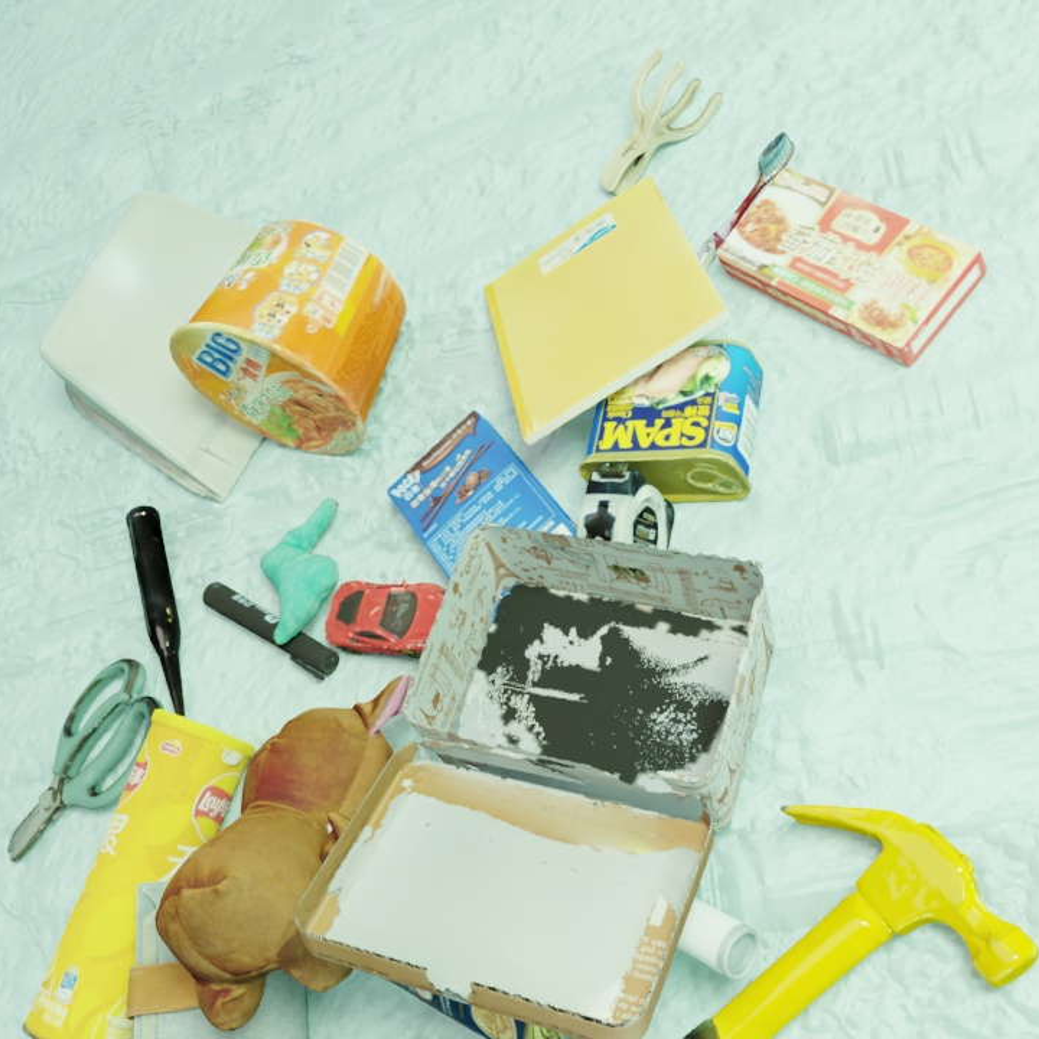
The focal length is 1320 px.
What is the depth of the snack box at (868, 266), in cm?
81.3
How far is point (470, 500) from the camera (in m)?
0.847
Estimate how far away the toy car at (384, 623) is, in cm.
86.4
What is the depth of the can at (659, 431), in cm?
80.9
